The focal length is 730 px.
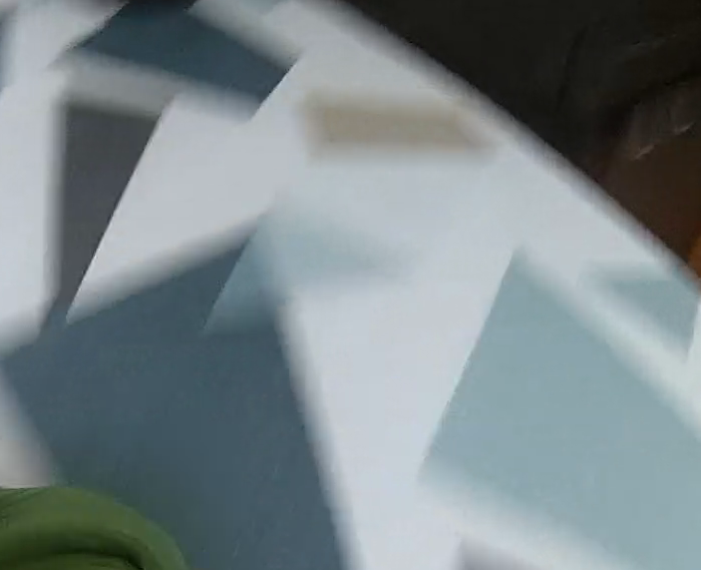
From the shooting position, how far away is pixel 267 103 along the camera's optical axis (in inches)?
14.37

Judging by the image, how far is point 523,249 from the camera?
1.008 feet

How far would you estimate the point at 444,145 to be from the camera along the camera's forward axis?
1.153 feet

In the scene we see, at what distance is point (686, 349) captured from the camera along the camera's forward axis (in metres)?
0.280

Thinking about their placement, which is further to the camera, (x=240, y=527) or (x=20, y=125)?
(x=20, y=125)

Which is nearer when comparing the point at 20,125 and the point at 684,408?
the point at 684,408

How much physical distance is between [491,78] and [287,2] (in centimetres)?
13.9

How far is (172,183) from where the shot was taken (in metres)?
0.318

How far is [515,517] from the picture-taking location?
0.731ft

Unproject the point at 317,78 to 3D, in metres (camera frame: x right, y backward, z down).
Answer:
(-0.013, -0.385, -0.108)

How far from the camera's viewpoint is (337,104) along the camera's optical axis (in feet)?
1.208

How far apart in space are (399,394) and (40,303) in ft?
0.444

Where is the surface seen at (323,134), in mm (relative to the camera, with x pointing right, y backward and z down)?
(-10, -350, -70)

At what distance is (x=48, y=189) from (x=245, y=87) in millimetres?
117

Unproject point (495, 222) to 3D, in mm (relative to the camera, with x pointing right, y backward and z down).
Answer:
(62, -317, -28)

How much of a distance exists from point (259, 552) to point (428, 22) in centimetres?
31.4

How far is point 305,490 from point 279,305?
7.5cm

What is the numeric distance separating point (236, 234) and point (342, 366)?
0.076 meters

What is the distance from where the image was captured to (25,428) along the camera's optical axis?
8.92 inches

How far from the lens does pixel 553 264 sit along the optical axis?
0.993 ft

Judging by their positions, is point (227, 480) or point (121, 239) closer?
point (227, 480)
